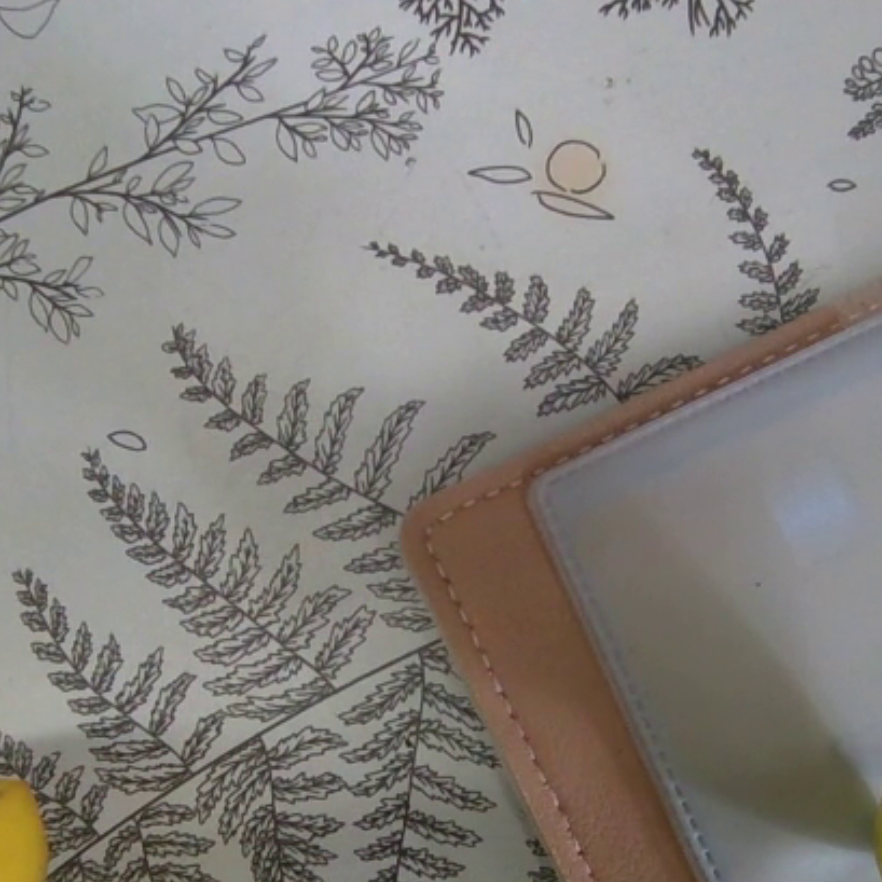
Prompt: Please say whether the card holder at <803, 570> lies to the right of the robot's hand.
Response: yes

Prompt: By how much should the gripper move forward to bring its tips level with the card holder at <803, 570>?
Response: Looks like 0.8 inches.

